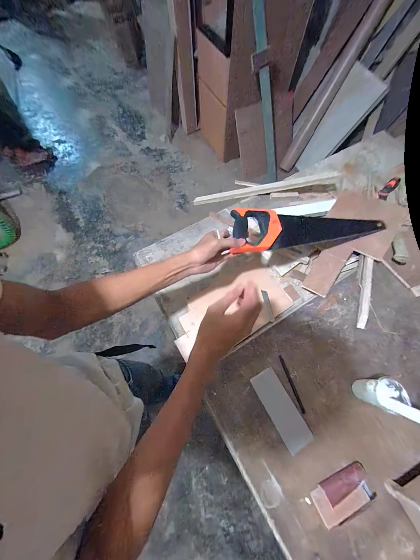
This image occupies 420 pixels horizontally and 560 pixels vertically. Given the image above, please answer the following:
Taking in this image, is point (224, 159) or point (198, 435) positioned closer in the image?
point (198, 435)

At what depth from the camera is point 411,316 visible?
0.58m

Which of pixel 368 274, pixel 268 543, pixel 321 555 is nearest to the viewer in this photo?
pixel 321 555

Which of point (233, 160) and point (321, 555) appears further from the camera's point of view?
point (233, 160)

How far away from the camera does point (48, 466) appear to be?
31.4 centimetres

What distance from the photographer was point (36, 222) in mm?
1718

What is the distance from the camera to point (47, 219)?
174.0 centimetres

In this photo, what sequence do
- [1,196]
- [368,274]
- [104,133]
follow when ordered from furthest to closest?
[104,133] → [1,196] → [368,274]

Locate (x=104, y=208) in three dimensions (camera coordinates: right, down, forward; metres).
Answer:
(-0.934, -0.630, 1.820)

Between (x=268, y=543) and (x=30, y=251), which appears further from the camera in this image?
(x=30, y=251)

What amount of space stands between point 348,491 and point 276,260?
56.4 cm

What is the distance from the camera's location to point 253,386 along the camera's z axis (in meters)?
0.51

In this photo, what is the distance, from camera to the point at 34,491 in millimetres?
294

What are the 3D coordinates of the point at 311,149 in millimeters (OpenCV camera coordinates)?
(844, -1083, 1705)

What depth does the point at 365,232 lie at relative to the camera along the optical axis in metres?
0.62

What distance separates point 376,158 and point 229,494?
5.775 feet

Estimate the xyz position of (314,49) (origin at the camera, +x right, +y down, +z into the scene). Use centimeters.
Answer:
(74.9, -165.1, 147.5)

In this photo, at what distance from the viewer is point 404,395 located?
1.425 feet

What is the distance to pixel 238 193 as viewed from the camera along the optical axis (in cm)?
81.4

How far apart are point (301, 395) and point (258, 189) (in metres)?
0.69

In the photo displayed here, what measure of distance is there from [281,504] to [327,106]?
2.31m

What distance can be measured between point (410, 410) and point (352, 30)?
213.9 centimetres

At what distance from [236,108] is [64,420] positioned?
2.03 meters
